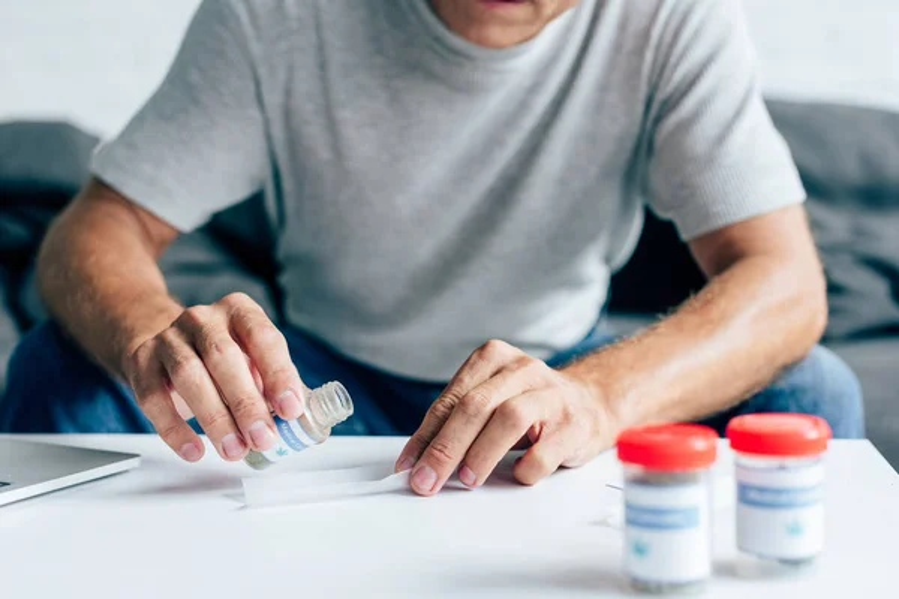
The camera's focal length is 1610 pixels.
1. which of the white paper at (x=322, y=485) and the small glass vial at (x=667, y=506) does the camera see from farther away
The white paper.
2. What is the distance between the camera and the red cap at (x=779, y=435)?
71.3cm.
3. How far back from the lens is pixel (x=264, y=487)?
86.2cm.
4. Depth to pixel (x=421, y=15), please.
120.3cm.
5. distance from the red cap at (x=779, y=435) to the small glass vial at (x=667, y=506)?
6.2cm.
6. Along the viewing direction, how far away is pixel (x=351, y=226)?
123.8cm.
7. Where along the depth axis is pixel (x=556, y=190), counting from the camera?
124.1cm.
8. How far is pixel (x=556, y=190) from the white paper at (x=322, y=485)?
44.1cm.
